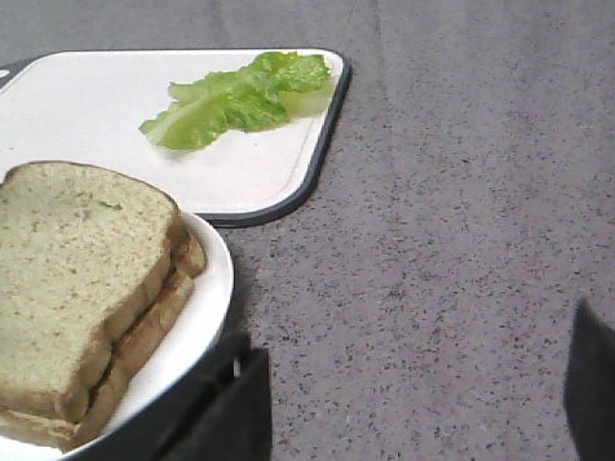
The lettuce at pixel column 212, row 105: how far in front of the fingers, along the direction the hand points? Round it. Approximately 39cm
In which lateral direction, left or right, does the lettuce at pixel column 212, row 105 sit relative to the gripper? Left
